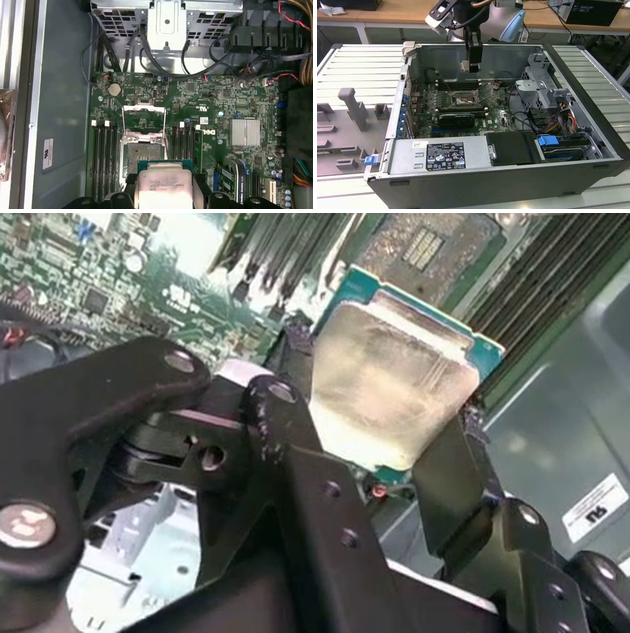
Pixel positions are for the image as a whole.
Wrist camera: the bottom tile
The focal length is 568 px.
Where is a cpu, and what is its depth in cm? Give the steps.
Position in the image: (392, 387)
Edges: (314, 343), (452, 417)
Size in pixels = sqrt((452 - 314)^2 + (417 - 343)^2) = 157 px
Real size: about 4.2 cm
Distance = focal length * real size / size in pixels = 568 * 4.2 / 157 = 15.2 cm
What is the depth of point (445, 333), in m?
0.141
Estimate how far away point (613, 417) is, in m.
0.245
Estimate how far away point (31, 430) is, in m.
0.072
